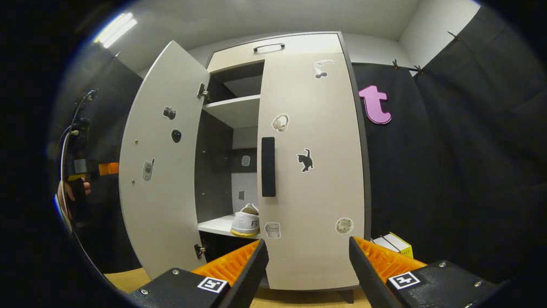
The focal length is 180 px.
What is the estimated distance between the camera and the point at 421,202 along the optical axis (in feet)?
2.046

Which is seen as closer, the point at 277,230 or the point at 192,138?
the point at 277,230

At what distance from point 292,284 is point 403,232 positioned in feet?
2.257

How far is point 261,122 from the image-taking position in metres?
0.450

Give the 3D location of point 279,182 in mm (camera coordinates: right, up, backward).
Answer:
(14, -77, -403)

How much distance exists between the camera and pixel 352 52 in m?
1.562

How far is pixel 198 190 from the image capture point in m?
0.534

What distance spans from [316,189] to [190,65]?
1.911 feet

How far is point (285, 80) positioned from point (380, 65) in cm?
95.6

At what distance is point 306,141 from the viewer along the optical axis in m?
0.409

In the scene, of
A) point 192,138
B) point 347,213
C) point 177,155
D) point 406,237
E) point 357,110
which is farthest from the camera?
point 406,237

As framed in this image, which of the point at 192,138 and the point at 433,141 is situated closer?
the point at 192,138

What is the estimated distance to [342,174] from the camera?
37.1cm

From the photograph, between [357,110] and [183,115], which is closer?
[357,110]

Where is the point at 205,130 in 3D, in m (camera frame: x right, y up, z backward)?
(-0.251, 0.096, -0.600)

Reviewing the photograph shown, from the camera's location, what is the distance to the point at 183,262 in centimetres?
36.6

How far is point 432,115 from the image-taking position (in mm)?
676

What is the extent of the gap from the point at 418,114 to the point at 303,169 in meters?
0.901

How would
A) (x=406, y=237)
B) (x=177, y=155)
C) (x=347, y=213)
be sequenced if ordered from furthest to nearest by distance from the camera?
1. (x=406, y=237)
2. (x=177, y=155)
3. (x=347, y=213)

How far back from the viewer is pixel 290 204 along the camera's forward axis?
1.266 feet

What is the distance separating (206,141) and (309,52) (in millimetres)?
504

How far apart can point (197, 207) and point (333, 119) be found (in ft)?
1.688

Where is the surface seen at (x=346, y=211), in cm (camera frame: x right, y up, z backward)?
(16.2, -15.0, -35.2)
